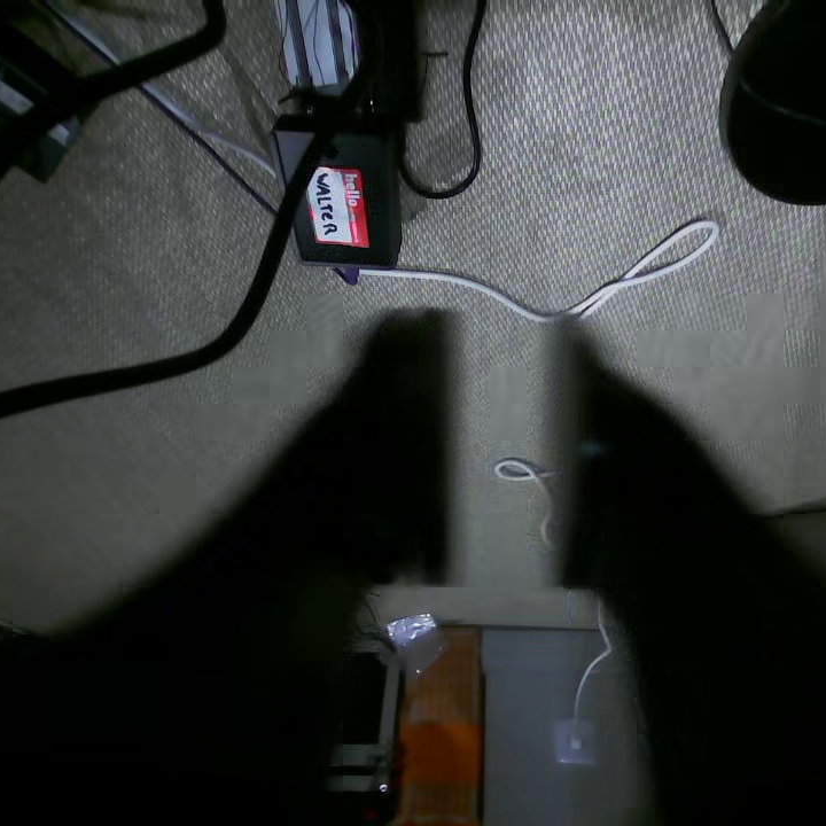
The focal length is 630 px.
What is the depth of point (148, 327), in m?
0.78
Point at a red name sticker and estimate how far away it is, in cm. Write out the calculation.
Position in the image: (334, 193)
Opposite edges: (334, 168), (340, 243)
Size in pixels = √((340 - 334)² + (243 - 168)²) = 75 px
Physical size ≈ 6.9 cm
Distance = focal length × physical size / size in pixels = 630 × 6.9 / 75 = 58.0 cm
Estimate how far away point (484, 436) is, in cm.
91.1
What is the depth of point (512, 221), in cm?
67.0
